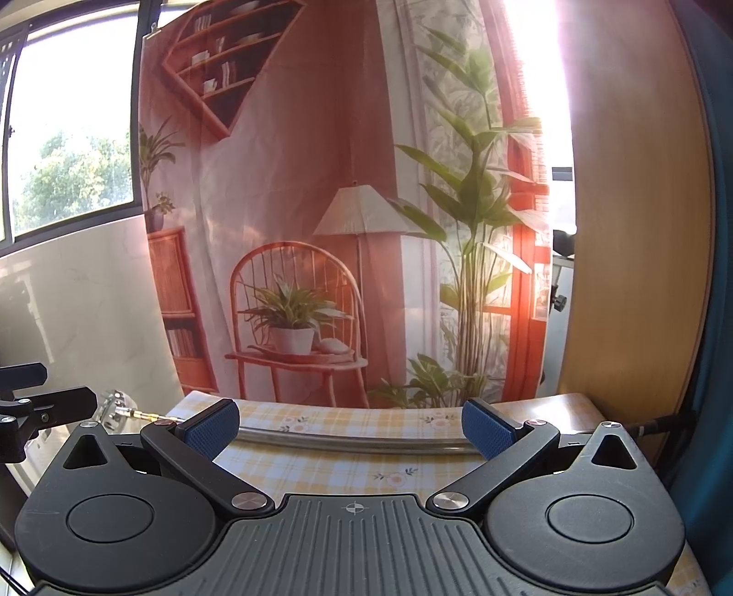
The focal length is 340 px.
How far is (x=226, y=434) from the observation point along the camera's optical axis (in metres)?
0.112

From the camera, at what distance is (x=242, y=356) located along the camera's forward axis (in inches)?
42.27

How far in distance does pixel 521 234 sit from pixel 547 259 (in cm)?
9.2

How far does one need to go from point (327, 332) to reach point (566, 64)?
918 mm

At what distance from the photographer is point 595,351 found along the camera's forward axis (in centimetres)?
59.2

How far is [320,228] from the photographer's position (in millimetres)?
867

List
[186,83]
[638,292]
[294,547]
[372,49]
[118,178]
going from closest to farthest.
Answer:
[294,547]
[638,292]
[372,49]
[186,83]
[118,178]

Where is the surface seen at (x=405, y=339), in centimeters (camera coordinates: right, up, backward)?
(14.4, -4.9, -92.5)

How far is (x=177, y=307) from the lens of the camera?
3.496 ft

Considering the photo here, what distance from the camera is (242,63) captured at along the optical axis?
741 millimetres

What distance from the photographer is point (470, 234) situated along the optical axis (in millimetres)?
781

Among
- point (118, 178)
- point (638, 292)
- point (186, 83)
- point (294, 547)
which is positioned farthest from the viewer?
point (118, 178)

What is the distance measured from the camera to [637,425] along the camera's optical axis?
0.436m

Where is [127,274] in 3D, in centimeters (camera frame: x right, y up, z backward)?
(-92.7, 19.1, -119.3)

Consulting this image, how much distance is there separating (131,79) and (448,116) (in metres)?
1.464

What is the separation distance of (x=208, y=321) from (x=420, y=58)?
995 mm

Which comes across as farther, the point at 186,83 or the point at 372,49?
the point at 186,83

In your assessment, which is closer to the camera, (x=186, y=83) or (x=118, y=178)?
(x=186, y=83)

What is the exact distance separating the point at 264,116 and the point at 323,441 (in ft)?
2.676

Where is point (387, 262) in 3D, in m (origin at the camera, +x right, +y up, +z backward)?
(0.091, 0.147, -0.860)

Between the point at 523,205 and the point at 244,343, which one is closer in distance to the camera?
the point at 523,205

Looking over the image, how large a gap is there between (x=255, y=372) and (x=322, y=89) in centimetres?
87.0

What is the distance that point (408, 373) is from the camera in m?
0.958
